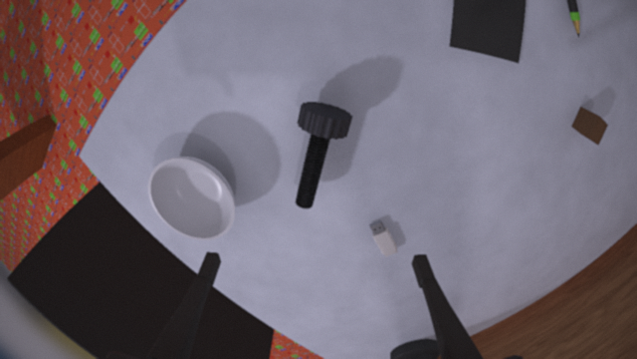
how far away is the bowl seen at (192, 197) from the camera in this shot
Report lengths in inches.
10.2 inches.
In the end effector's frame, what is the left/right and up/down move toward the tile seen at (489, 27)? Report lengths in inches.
Right 5.3 inches, up 4.7 inches.
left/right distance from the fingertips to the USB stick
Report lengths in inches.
Right 2.6 inches.
